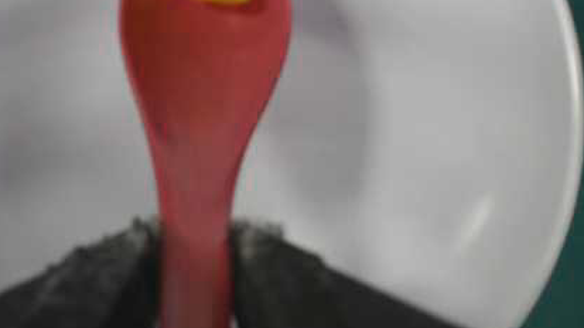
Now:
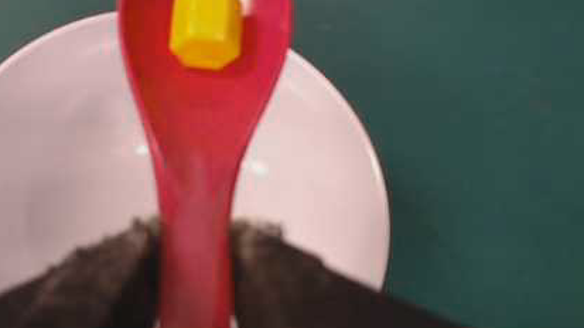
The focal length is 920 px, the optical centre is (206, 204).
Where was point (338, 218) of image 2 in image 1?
[490, 78]
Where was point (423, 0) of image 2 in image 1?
out of view
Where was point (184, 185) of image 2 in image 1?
moved
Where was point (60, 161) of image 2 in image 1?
[54, 24]
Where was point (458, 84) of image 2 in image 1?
out of view
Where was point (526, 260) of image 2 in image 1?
out of view
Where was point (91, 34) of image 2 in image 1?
out of view
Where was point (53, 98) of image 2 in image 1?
out of view
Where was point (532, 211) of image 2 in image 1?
out of view
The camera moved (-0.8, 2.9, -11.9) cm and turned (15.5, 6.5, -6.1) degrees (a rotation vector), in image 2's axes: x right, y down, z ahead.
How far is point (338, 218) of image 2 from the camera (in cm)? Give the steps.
Same point in image 1: (490, 78)
Lens distortion: small
Without the rotation = (490, 78) rotated by (-15.5, -6.5, 6.1) degrees = (378, 353)
Disparity in y = 353 - 218 = 135 px
Pixels from centre = 353 - 204 = 149 px
Depth = (focal length * move down - pixels from centre * move ahead) / disparity = (920 * 2.9 - 149 * (-11.9)) / 135 = (2668 - (-1773.1)) / 135 = 4441.1 / 135 = 32.9 cm
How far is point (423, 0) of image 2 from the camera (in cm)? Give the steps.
Same point in image 1: out of view, so can't triangulate
Estimated depth: about 42.4 cm
